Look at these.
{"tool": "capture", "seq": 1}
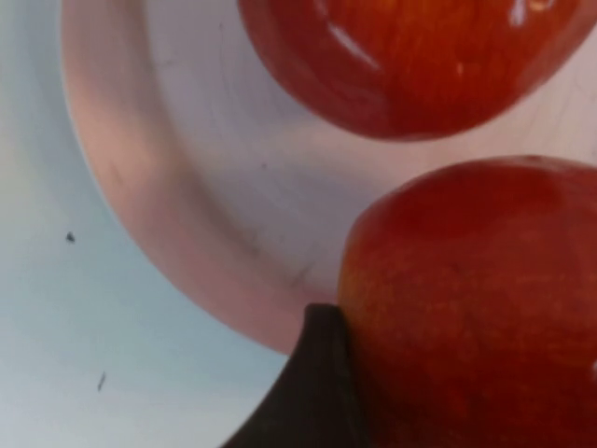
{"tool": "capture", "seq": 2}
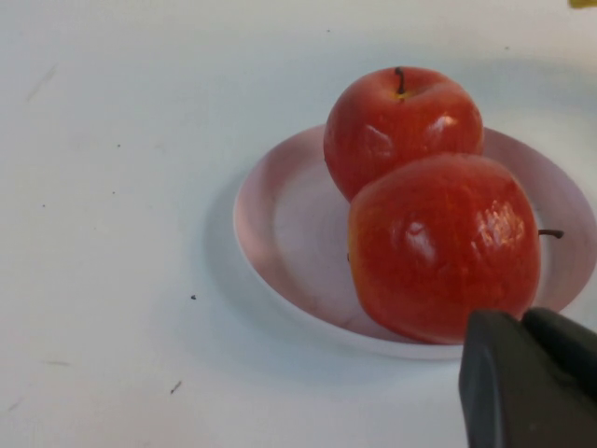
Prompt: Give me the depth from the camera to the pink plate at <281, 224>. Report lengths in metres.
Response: 0.316 meters.

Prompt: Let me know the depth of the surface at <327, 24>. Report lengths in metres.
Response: 0.516 meters.

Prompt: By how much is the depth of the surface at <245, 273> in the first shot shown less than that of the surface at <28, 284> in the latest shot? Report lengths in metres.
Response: 0.105 meters.

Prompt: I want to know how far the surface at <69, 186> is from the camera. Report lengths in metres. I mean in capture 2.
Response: 0.348 meters.

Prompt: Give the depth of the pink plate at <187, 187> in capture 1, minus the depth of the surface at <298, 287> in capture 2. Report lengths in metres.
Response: -0.101 meters.

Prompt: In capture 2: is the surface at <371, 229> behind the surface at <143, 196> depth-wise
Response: No.

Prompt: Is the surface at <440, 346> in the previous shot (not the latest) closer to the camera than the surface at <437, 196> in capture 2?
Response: Yes.

